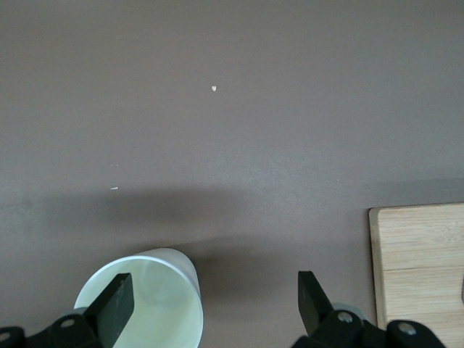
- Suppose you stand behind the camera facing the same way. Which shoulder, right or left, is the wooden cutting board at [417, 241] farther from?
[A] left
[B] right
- A
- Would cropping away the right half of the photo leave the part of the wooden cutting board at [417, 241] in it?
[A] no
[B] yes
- A
